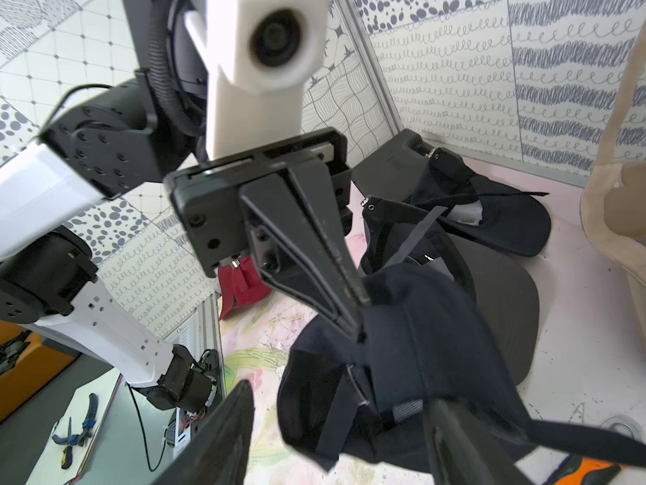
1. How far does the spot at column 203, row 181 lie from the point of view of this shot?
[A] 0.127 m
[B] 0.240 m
[A] 0.127 m
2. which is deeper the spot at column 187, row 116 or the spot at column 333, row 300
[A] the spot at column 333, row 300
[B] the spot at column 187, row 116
[B] the spot at column 187, row 116
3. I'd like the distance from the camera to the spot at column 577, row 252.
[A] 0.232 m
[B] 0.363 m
[B] 0.363 m
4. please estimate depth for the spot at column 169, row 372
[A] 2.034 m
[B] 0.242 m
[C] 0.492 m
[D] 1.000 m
[C] 0.492 m
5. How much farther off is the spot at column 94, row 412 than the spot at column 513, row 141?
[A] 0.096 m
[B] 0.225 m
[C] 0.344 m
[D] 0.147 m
[B] 0.225 m
